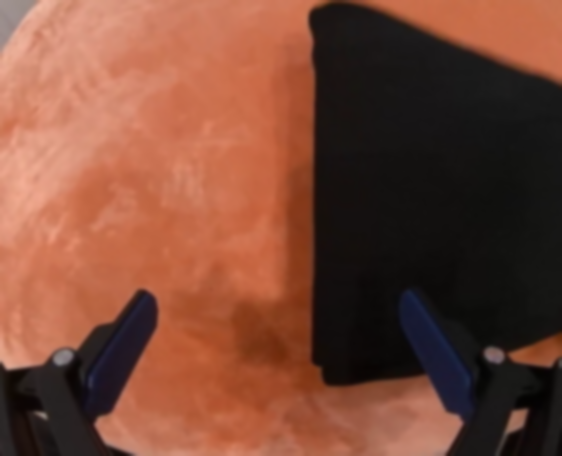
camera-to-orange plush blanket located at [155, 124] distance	8.1 in
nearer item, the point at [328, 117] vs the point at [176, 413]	the point at [176, 413]
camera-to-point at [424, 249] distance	6.2 in
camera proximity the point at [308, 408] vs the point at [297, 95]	the point at [308, 408]
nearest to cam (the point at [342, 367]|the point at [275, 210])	the point at [342, 367]
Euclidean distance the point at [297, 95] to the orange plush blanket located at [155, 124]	4.3 in
